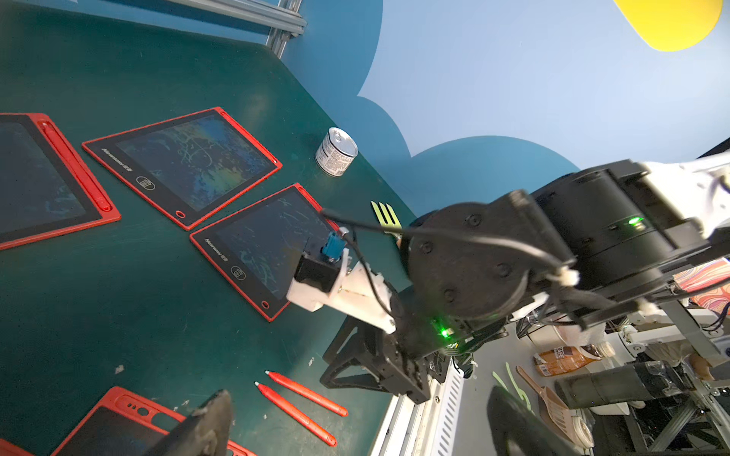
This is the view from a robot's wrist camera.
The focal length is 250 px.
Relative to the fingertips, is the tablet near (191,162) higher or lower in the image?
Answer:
Higher.
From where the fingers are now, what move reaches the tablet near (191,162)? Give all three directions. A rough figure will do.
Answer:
Left: 24 centimetres / up: 2 centimetres / forward: 31 centimetres.
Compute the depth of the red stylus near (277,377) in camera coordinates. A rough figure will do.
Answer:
29 centimetres.
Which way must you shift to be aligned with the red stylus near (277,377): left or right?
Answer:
Left.
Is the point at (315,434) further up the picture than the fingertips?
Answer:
No.
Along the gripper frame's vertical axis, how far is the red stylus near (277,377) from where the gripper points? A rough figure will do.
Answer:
Down: 17 centimetres.
